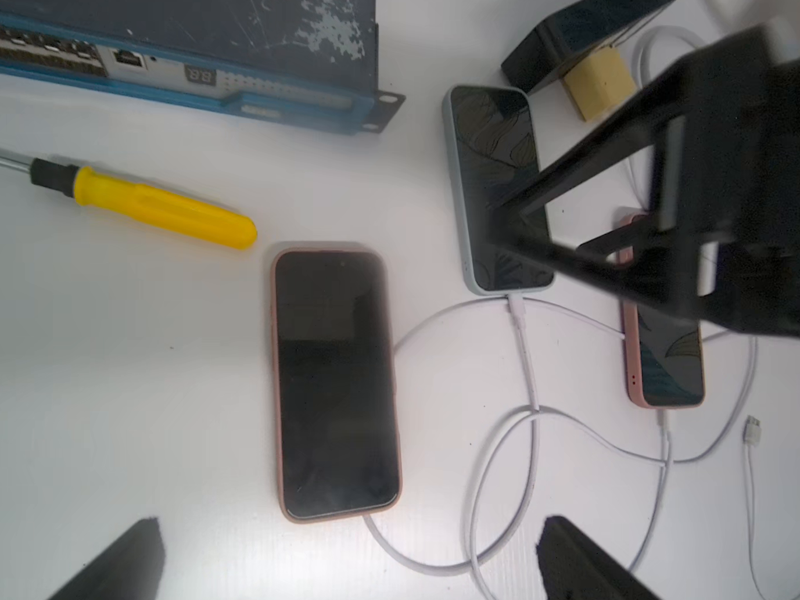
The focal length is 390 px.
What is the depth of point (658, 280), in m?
0.110
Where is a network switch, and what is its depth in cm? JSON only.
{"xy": [214, 13], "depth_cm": 20.5}
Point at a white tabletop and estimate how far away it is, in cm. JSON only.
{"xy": [33, 387], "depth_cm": 19.6}
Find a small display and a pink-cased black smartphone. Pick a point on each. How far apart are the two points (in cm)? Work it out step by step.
Small display: pixel (198, 74), depth ≈ 21.5 cm
Pink-cased black smartphone: pixel (336, 381), depth ≈ 23.6 cm
Difference across the image ≈ 17.9 cm
Depth difference = 23.6 − 21.5 = 2.1 cm
Distance = √(difference across the image² + depth difference²) = √(17.9² + 2.1²) = 18.0 cm
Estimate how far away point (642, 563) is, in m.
0.298
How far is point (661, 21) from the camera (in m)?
0.384
